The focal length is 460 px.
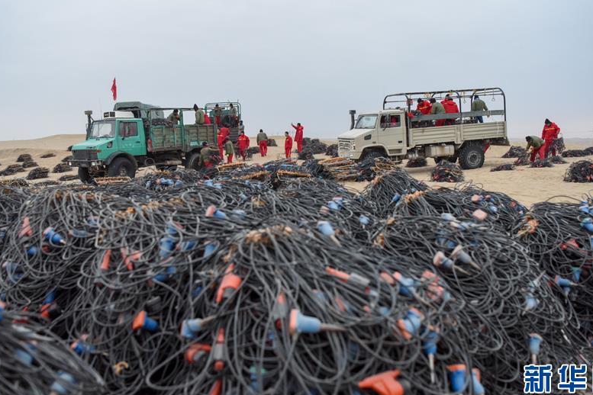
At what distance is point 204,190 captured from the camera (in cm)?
526

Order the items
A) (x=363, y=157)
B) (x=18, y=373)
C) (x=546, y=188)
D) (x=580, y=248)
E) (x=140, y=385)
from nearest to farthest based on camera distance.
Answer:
(x=18, y=373), (x=140, y=385), (x=580, y=248), (x=546, y=188), (x=363, y=157)

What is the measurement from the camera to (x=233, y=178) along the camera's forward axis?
22.7 ft

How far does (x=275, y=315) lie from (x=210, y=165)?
12224 mm

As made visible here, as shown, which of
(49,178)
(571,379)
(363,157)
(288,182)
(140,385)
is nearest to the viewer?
(140,385)

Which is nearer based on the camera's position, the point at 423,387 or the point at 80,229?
the point at 423,387

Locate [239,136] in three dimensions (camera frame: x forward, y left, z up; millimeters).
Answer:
(20806, 2611, 2804)

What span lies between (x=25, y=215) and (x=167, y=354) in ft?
7.40

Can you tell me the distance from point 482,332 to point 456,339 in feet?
1.64

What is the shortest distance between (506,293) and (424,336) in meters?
1.19

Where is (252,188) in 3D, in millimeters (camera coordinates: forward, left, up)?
(6001, 583, 116)

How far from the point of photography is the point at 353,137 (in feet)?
49.9

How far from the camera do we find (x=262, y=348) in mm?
2301

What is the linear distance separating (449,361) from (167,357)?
167 centimetres

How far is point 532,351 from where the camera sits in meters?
3.11

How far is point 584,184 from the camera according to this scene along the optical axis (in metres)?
12.1

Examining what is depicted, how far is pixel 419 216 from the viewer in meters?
4.10

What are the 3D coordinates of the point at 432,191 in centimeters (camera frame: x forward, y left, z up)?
(533, -159, 8)

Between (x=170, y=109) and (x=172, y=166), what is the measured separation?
223cm

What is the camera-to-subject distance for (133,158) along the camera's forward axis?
1511 centimetres

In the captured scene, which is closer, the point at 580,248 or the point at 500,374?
the point at 500,374

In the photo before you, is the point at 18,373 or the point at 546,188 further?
the point at 546,188

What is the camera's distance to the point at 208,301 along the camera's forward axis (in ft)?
8.76
